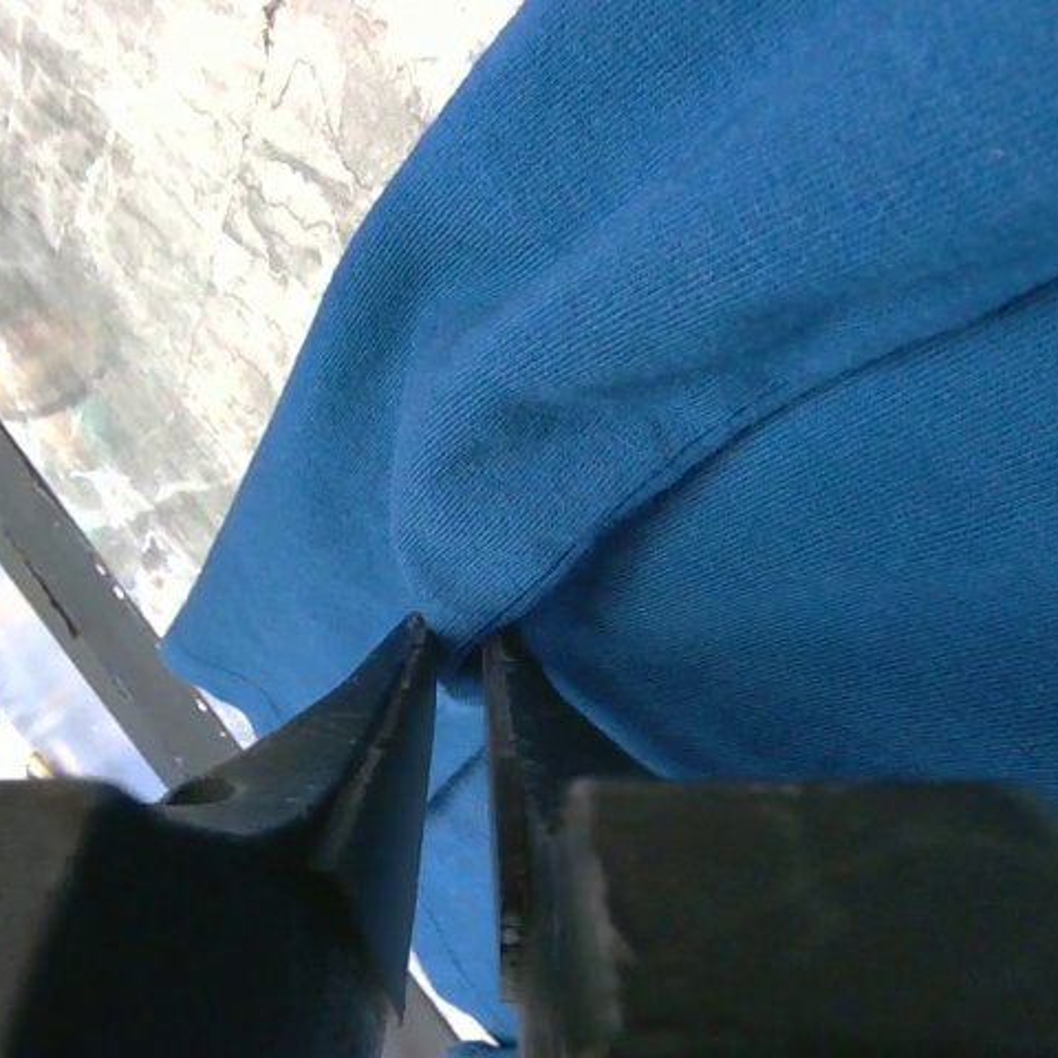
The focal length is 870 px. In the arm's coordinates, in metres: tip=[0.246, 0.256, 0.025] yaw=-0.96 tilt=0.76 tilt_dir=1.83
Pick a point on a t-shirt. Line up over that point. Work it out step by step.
T-shirt: pixel (739, 362)
Spot straight below the gripper: (458, 632)
Offset right in the picture ≈ 0.040 m
Offset up in the picture ≈ 0.062 m
Picture right, in the arm's axes = (cos(yaw), sin(yaw)) = (cos(-0.96), sin(-0.96)) = (0.574, -0.819)
Picture up, in the arm's axes = (-sin(yaw), cos(yaw)) = (0.819, 0.574)
Move = offset right × picture right + offset up × picture up = 0.040 × (0.574, -0.819) + 0.062 × (0.819, 0.574) = (0.074, 0.003) m
Target = tip + move = (0.246, 0.256) + (0.074, 0.003) = (0.320, 0.259) m
Length of the move = √(0.074² + 0.003²) = 0.074 m
Lined up already (within 0.02 m)? 0.074 ≥ 0.02, so no
